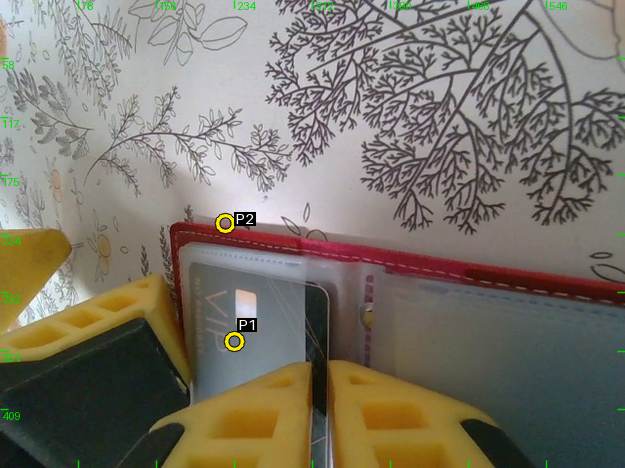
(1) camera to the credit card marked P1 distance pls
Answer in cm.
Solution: Approx. 12.2 centimetres
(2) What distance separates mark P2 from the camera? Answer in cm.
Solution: Approx. 12.2 centimetres
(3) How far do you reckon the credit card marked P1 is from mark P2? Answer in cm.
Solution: Approx. 3.8 centimetres
